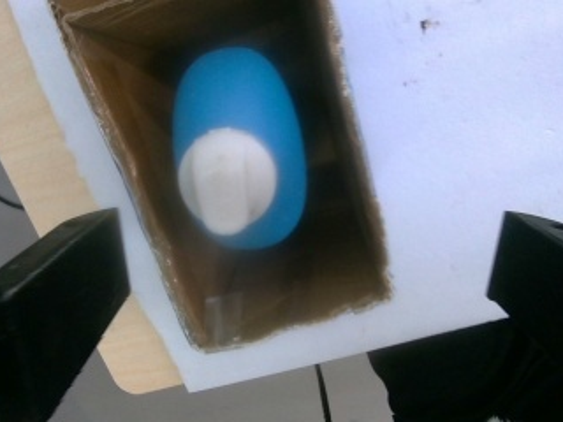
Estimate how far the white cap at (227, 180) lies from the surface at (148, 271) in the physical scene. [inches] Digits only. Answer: 10.5
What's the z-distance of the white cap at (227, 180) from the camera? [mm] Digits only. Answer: 117
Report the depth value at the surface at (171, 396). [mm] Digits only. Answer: 1171
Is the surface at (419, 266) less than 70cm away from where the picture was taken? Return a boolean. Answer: True
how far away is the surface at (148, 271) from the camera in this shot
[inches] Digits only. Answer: 13.9
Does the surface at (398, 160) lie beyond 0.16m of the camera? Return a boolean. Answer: True
